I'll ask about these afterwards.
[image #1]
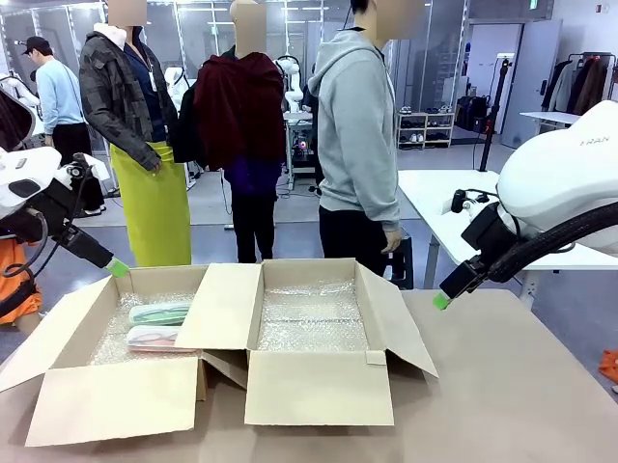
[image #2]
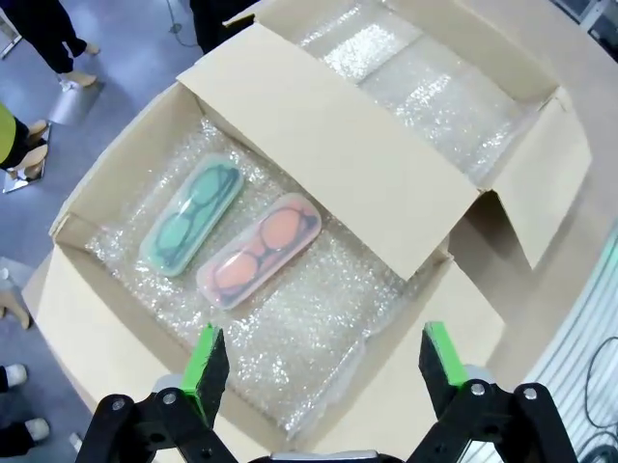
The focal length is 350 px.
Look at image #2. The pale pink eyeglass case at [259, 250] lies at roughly 42.8cm from the camera.
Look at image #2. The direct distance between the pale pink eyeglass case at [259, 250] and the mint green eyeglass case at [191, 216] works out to 9.4cm.
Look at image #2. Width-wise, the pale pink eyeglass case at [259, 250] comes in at 6.7cm.
